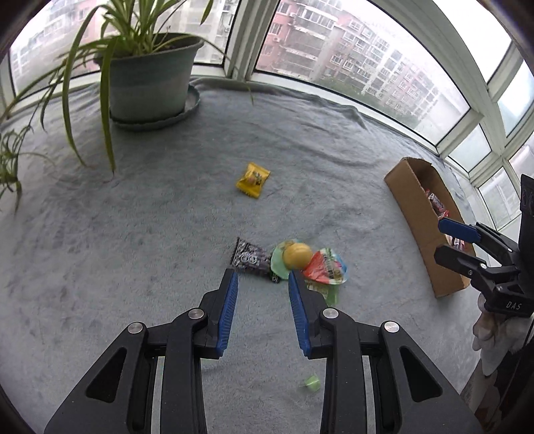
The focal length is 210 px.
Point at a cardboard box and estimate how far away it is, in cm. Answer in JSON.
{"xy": [409, 180], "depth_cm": 28.2}
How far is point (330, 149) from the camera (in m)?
0.323
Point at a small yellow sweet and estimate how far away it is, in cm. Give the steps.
Pixel: (297, 255)
Edge pixels: (282, 256), (312, 256)
Apparent span = 312 - 282 = 30 px
True span ≈ 3.0 cm
Distance = focal length · true span / apparent span = 210 · 3.0 / 30 = 21.0 cm
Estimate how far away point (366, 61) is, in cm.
34.8
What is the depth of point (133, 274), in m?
0.152
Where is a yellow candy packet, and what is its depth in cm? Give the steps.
Pixel: (251, 184)
Edge pixels: (243, 175), (262, 185)
Apparent span = √((262 - 243)² + (185 - 175)²) = 21 px
True span ≈ 2.4 cm
Distance = focal length · true span / apparent span = 210 · 2.4 / 21 = 24.0 cm
